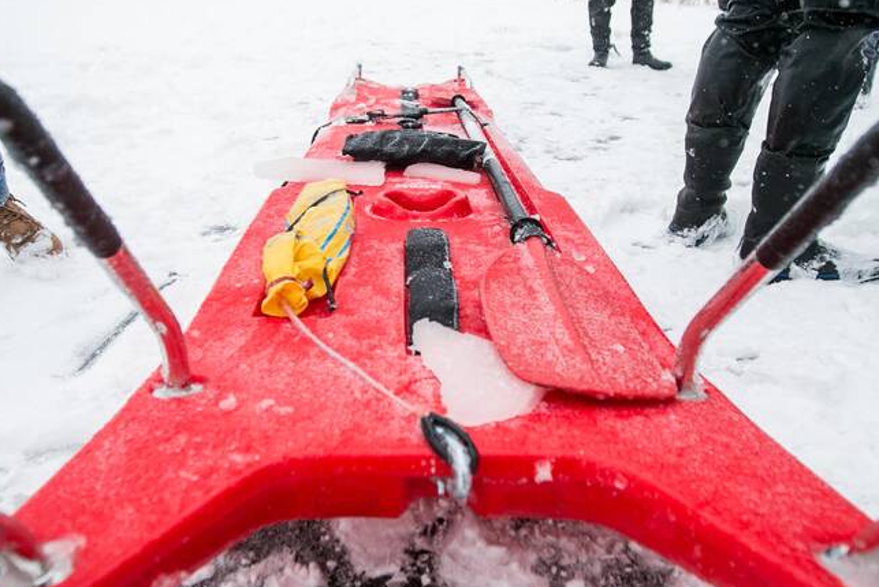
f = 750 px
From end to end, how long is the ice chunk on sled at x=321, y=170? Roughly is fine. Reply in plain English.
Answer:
The maximum extent of the ice chunk on sled at x=321, y=170 is roughly 24 cm.
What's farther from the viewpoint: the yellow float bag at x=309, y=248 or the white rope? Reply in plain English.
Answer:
Between the yellow float bag at x=309, y=248 and the white rope, the greater distance from the camera belongs to the yellow float bag.
